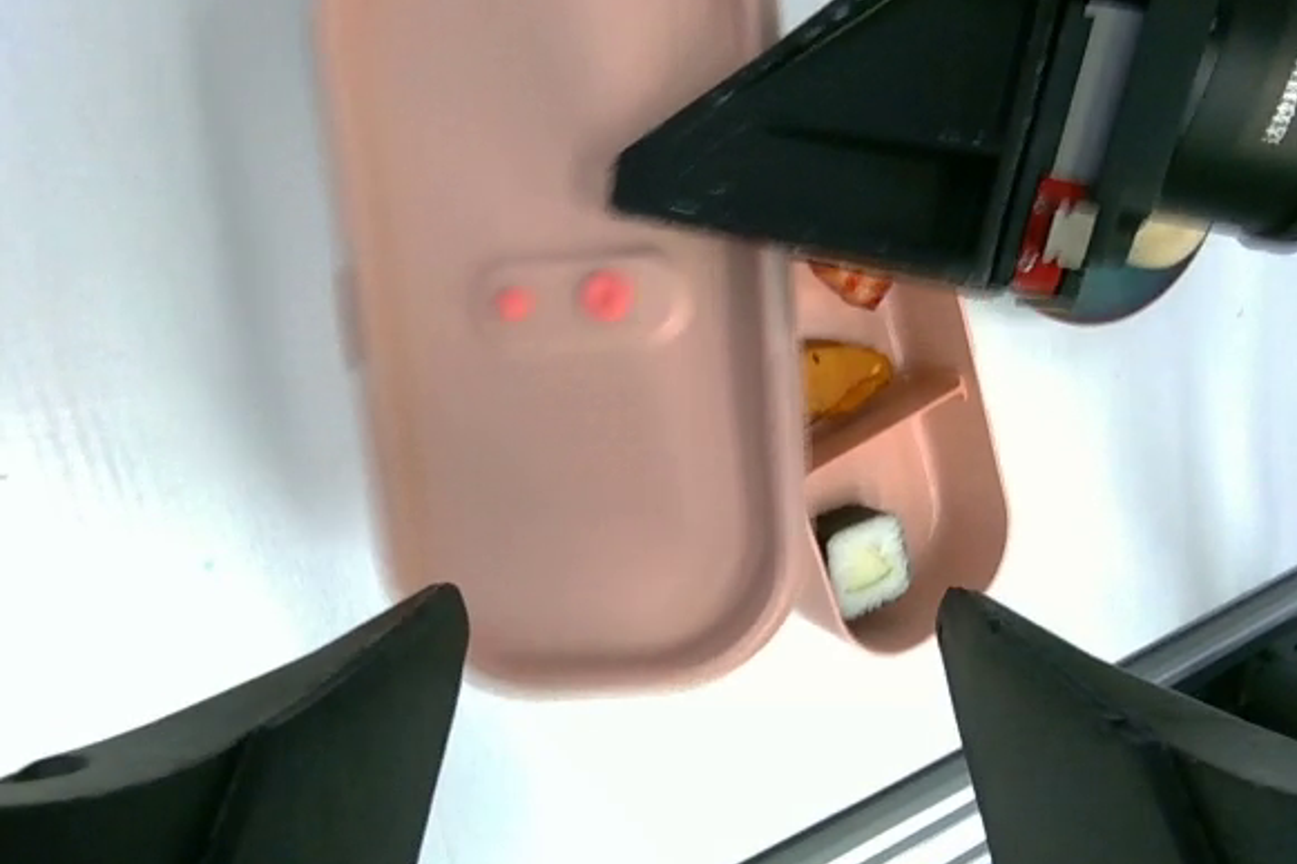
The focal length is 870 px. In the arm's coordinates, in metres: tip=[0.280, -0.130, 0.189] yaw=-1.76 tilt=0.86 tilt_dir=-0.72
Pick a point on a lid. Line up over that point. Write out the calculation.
Lid: pixel (577, 369)
Where the gripper would land: (571, 534)
Offset right in the picture ≈ 0.002 m
Offset up in the picture ≈ 0.038 m
Picture right, in the arm's axes = (cos(yaw), sin(yaw)) = (cos(-1.76), sin(-1.76)) = (-0.188, -0.982)
Picture up, in the arm's axes = (-sin(yaw), cos(yaw)) = (0.982, -0.188)
Move = offset right · picture right + offset up · picture up = 0.002 · (-0.188, -0.982) + 0.038 · (0.982, -0.188) = (0.037, -0.009) m
Goal = tip + move = (0.280, -0.130) + (0.037, -0.009) = (0.317, -0.139) m
Length of the move = √(0.037² + (-0.009)²) = 0.038 m
Already lined up (within 0.02 m)? 0.038 ≥ 0.02, so no
